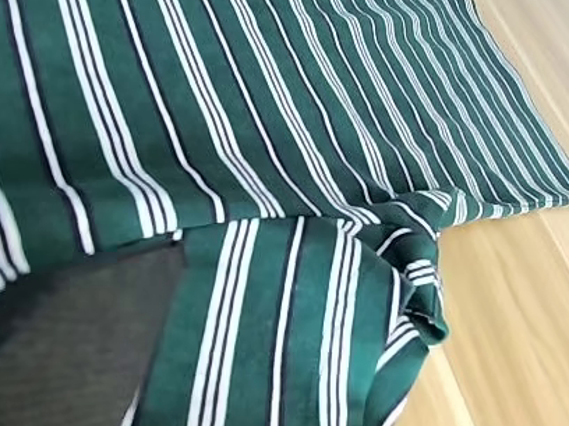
Tell me the distance between the camera and the spot at x=506, y=302. [cm]
Answer:
21.0 centimetres, roughly.
Range to the spot at x=88, y=134? [cm]
Answer:
15.9 centimetres from the camera.
Is it the case that the spot at x=340, y=251 lies farther from the camera than the spot at x=296, y=106? True or false?
Answer:
false
From where this photo was taken, how far away is the spot at x=287, y=66? [cm]
Answer:
Its depth is about 23.0 centimetres.
So is the spot at x=195, y=48 further from the camera than 44 centimetres, would you say? True or false?
Answer:
false
If I drew a straight line from the spot at x=340, y=251 to the spot at x=88, y=134, how long would it be? [cm]
Answer:
Just about 9.8 centimetres.
